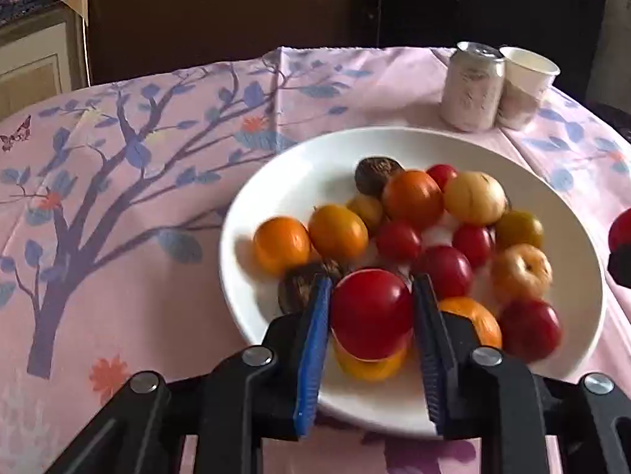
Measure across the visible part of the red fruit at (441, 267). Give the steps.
Real size ≈ 3.4 cm
Edges: (425, 250), (466, 293)
Size in pixels = √((466 - 425)² + (293 - 250)²) = 59 px
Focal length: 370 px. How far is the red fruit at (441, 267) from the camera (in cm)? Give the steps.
Distance = focal length × real size / size in pixels = 370 × 3.4 / 59 = 21.3 cm
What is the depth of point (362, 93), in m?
0.441
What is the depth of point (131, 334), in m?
0.185
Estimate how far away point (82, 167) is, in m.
0.292
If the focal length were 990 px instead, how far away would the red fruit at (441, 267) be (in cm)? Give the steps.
Distance = focal length × real size / size in pixels = 990 × 3.4 / 59 = 57.1 cm
